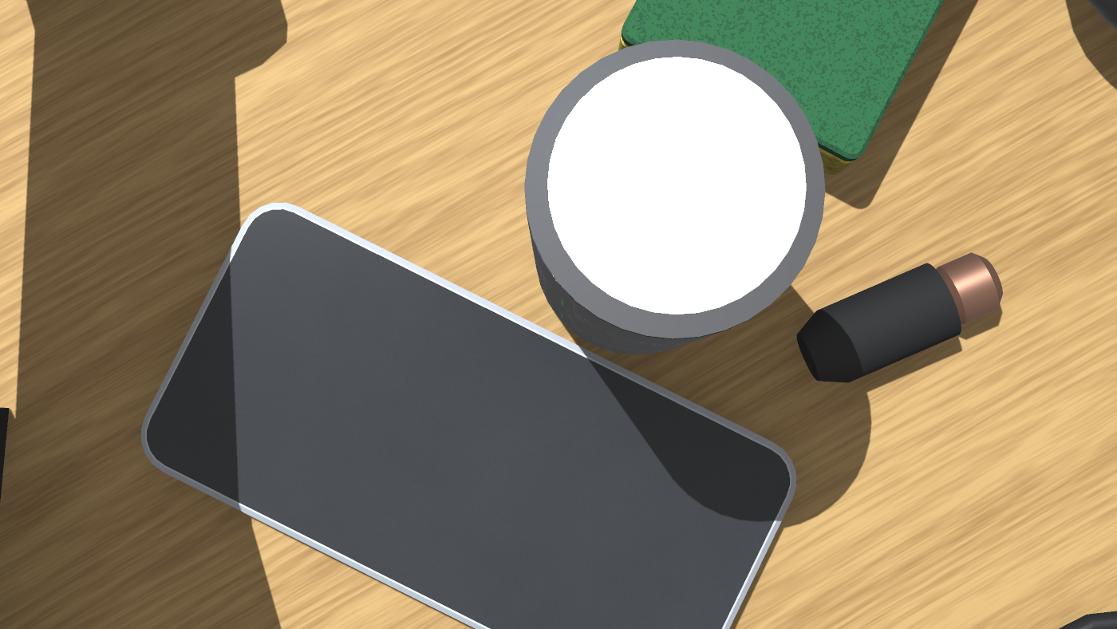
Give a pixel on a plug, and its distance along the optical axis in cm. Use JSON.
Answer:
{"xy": [897, 318], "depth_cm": 37.1}

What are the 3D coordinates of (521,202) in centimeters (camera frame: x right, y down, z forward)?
(-1.0, -3.0, 39.2)

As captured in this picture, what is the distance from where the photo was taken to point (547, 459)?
38.1 cm

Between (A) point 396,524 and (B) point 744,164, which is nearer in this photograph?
(B) point 744,164

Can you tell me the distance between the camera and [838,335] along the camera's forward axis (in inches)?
14.60

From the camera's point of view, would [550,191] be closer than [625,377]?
Yes

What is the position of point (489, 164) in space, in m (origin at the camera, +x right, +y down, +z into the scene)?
(-0.018, -0.040, 0.393)

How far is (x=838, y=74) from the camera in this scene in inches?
14.33

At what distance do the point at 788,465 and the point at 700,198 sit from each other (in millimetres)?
141

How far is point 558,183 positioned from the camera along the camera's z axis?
10.15 inches

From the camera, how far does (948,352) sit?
0.390m

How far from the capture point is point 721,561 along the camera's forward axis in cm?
38.0

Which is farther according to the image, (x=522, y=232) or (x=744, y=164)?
(x=522, y=232)

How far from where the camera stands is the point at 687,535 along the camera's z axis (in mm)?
380

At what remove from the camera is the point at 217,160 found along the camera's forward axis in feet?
1.289

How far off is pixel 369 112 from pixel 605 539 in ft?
0.421

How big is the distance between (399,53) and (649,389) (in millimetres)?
111
